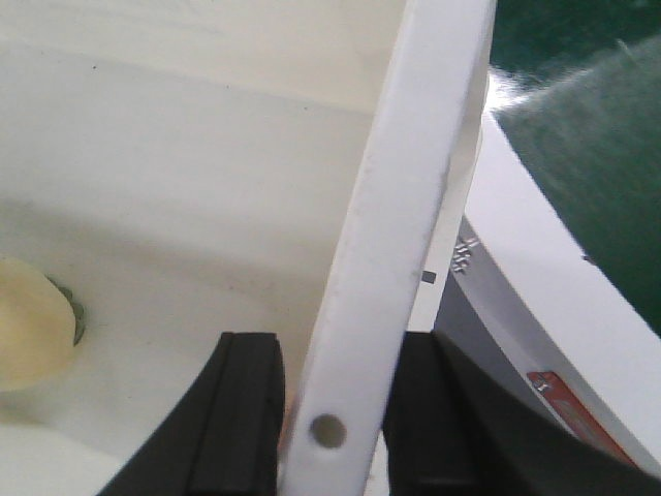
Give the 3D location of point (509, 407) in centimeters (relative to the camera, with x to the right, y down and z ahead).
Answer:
(2.8, 2.8, 8.2)

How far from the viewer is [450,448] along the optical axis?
0.082 meters

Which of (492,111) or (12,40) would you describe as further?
(12,40)

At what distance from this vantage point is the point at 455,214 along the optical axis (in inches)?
9.14

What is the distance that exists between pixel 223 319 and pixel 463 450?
256 millimetres

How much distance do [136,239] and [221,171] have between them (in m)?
0.074

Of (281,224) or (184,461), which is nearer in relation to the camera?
(184,461)

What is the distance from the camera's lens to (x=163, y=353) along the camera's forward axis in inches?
12.70

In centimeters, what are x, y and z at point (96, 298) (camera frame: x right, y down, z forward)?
(-15.6, 4.3, 34.0)

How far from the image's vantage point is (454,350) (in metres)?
0.102

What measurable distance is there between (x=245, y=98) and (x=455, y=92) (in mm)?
273

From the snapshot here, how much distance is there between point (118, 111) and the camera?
37.1 cm

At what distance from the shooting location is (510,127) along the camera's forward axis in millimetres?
314

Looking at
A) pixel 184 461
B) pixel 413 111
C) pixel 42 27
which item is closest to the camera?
pixel 184 461

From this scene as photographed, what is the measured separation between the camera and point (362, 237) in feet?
0.296

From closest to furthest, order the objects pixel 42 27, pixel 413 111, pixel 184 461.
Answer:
pixel 184 461 < pixel 413 111 < pixel 42 27

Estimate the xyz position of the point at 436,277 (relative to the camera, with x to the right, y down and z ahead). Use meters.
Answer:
(0.041, 0.018, 0.202)

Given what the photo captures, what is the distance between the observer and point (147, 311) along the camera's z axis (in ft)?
1.091

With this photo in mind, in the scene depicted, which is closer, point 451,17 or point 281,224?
point 451,17

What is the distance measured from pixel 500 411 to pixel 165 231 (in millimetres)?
299

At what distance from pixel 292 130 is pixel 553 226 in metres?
0.171

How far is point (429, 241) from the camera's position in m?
0.091

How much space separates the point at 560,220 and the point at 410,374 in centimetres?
22.7
